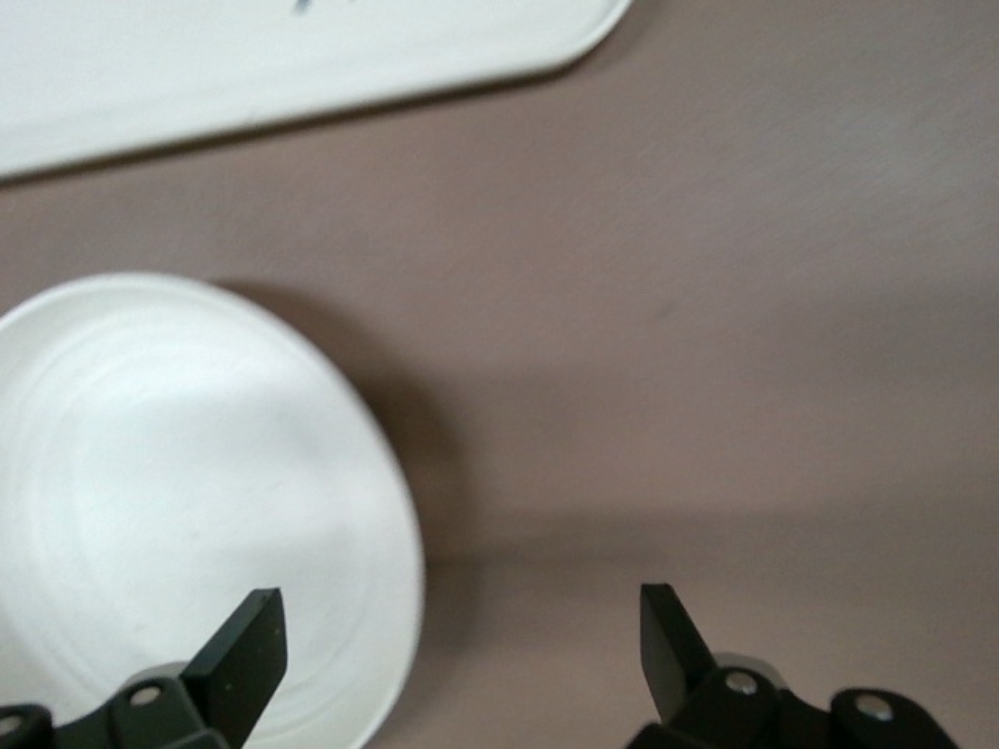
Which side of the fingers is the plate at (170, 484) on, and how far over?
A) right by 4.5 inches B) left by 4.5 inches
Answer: B)
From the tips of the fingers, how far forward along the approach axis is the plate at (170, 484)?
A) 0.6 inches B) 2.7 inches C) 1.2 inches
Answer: B)
